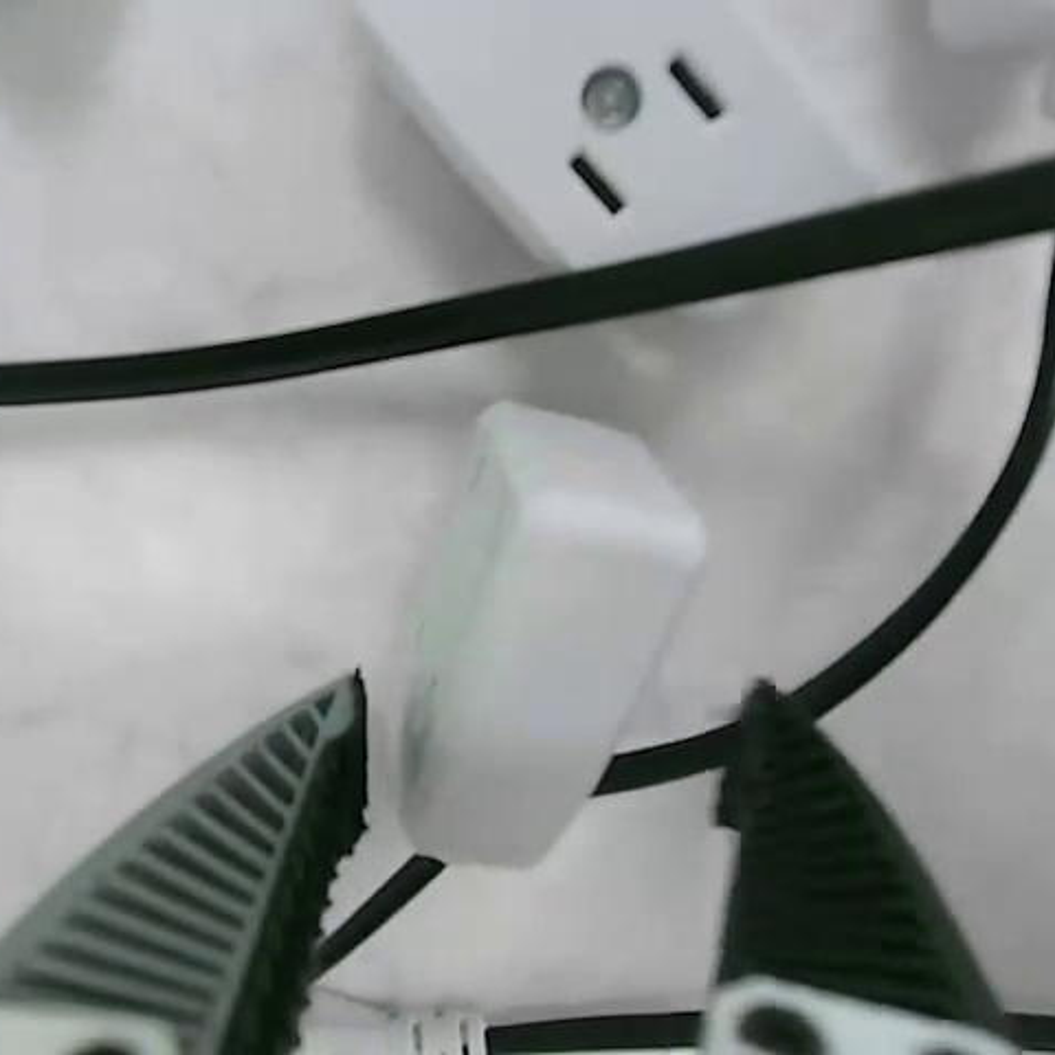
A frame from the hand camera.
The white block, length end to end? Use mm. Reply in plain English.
From one end to the other, the white block is roughly 50 millimeters.
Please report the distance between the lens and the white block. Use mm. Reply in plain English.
From where the picture was taken, the white block is about 89 millimeters away.
